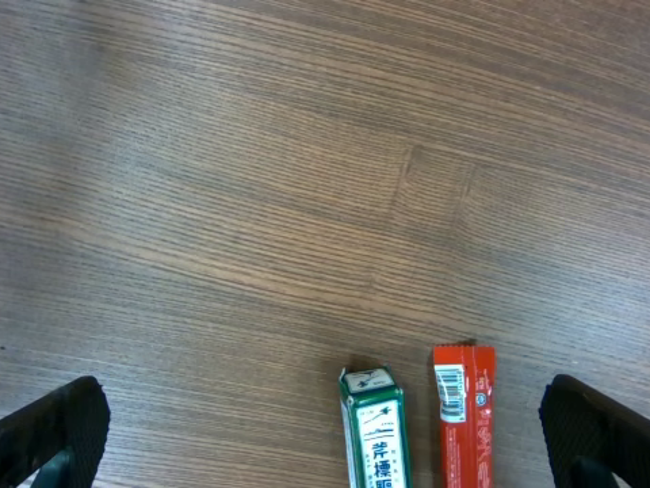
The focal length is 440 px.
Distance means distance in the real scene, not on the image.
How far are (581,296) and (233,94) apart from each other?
22.8cm

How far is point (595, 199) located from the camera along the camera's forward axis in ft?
0.824

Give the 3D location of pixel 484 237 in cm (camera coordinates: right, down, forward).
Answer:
(9.0, -0.3, 24.7)

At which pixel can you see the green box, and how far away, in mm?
(374,441), 225 mm

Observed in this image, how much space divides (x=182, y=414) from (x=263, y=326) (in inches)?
2.61

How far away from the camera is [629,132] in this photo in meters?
0.249

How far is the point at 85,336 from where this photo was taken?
0.757ft

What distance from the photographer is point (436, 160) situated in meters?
0.239

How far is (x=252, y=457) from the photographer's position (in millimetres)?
247

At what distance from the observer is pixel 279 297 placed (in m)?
0.239

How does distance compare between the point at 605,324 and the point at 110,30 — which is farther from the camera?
the point at 605,324

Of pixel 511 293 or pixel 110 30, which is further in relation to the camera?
pixel 511 293

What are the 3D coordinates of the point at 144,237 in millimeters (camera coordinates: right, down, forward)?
(-94, -3, 228)

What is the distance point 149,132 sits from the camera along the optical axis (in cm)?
22.3

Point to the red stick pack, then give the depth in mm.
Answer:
(465, 420), 247 mm

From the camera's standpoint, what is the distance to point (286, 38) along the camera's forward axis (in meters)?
0.225

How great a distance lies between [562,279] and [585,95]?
0.105m

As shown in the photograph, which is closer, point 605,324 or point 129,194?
point 129,194

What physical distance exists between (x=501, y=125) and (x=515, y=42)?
45mm
